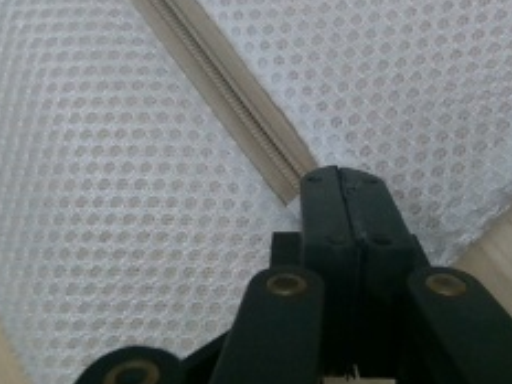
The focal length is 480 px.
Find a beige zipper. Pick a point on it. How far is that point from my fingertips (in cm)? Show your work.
Where the fingertips would meet: at (335, 208), depth ~ 11.2 cm
Beige zipper: at (206, 58), depth ~ 12.5 cm
Forward = object depth - fingertip depth = 12.5 - 11.2 = 1.3 cm
Right of the fingertips ~ -3.2 cm
Down from the fingertips ~ -3.8 cm
Total distance = sqrt(forward**2 + right**2 + down**2) = sqrt(1.3**2 + (-3.2)**2 + (-3.8)**2) = 5.1 cm
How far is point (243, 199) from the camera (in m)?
0.117
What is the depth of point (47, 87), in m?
0.131
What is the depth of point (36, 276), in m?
0.125
